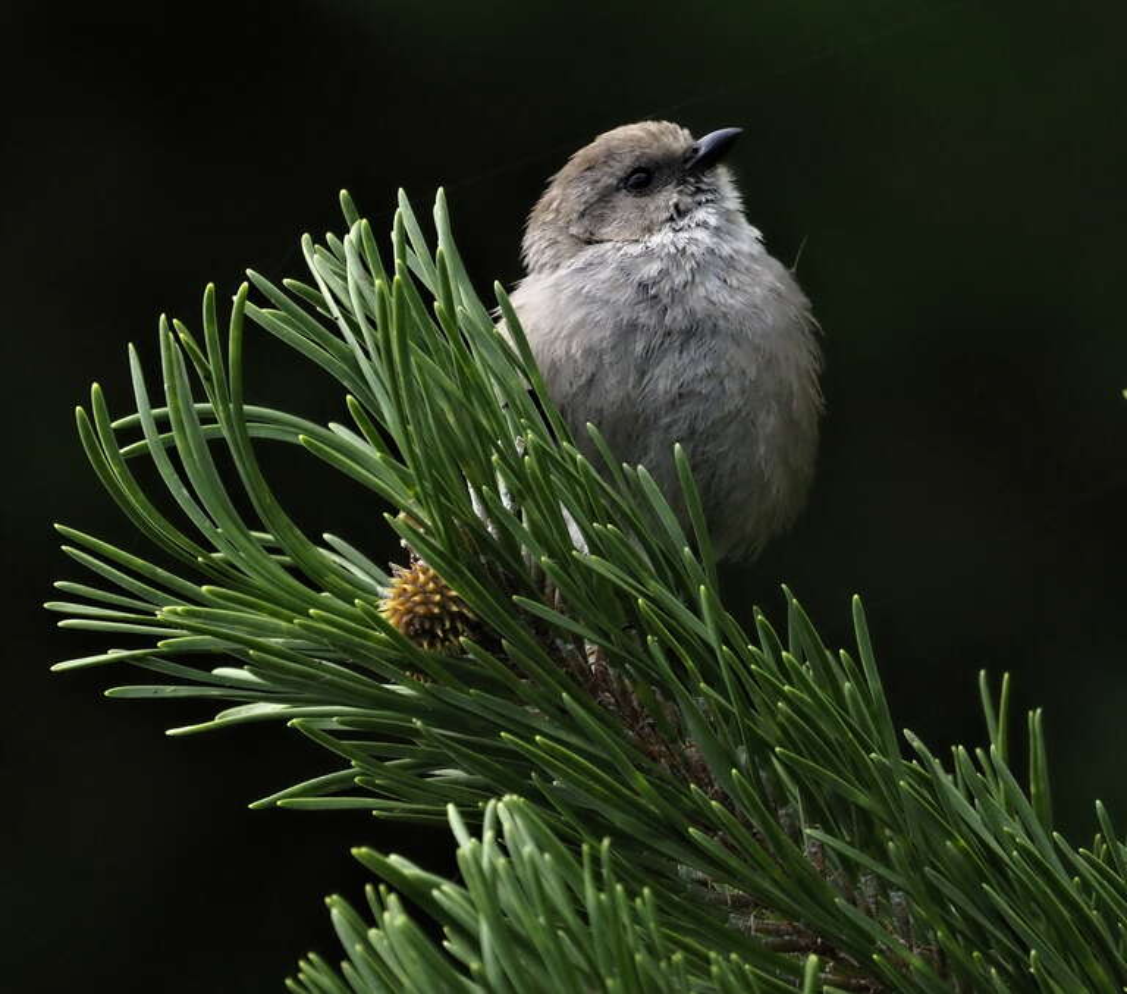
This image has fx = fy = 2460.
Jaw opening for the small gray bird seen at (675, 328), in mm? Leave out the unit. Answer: 31
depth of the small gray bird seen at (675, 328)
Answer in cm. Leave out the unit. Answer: 28
